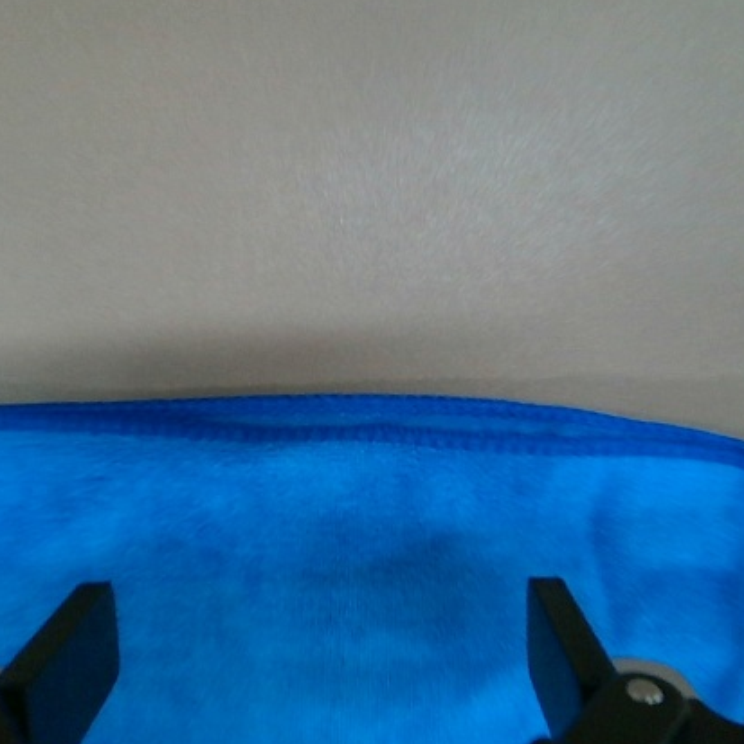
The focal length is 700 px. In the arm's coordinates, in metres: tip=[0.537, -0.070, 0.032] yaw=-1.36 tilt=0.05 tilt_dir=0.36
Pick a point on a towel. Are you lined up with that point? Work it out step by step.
Towel: pixel (317, 561)
Spot straight below the gripper: (330, 541)
Offset right in the picture ≈ -0.004 m
Offset up in the picture ≈ -0.005 m
Picture right, in the arm's axes = (cos(yaw), sin(yaw)) = (cos(-1.36), sin(-1.36)) = (0.209, -0.978)
Picture up, in the arm's axes = (-sin(yaw), cos(yaw)) = (0.978, 0.209)
Move = offset right * picture right + offset up * picture up = -0.004 * (0.209, -0.978) + (-0.005) * (0.978, 0.209) = (-0.006, 0.003) m
Target = tip + move = (0.537, -0.070) + (-0.006, 0.003) = (0.531, -0.067) m
Length of the move = sqrt((-0.006)^2 + 0.003^2) = 0.007 m
Lined up (within 0.02 m)? 0.007 < 0.02, so yes
